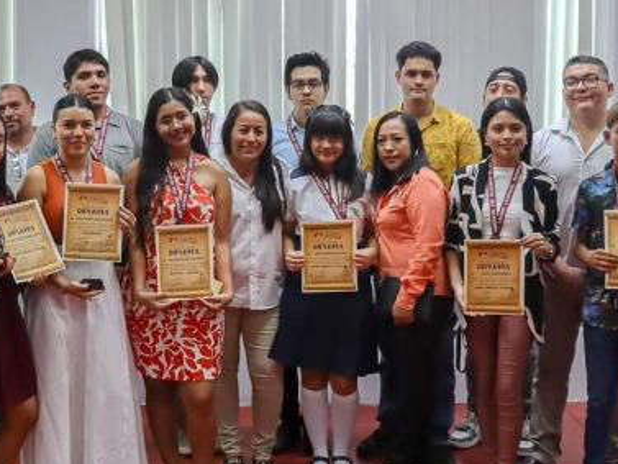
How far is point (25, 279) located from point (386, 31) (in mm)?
2980

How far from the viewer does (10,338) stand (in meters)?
3.02

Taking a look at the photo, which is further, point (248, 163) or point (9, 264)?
point (248, 163)

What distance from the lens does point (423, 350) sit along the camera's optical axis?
3.54 metres

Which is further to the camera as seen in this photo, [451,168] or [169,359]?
[451,168]

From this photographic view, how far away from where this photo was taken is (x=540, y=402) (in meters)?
3.97

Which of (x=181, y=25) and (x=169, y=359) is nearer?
(x=169, y=359)

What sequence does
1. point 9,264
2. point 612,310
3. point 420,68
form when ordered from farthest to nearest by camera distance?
point 420,68
point 612,310
point 9,264

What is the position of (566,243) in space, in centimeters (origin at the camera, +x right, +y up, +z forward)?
(117, -5, 406)

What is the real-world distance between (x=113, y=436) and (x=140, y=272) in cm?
63

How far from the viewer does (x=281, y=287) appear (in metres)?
3.72

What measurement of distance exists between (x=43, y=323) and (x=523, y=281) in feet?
5.88

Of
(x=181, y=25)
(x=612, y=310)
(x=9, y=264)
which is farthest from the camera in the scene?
(x=181, y=25)

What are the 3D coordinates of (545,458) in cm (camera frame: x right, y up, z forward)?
(104, -100, 394)

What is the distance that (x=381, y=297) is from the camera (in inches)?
142

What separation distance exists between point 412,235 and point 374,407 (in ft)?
6.29

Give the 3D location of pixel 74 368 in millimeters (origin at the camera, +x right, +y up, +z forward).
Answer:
(-884, -514, 3201)

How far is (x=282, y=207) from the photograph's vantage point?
3673 millimetres

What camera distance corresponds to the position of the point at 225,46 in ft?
16.6

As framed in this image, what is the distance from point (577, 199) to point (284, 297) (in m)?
1.24

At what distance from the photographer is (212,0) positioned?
5028 mm

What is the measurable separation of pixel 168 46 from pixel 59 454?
2691 mm

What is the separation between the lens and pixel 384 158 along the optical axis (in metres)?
3.54
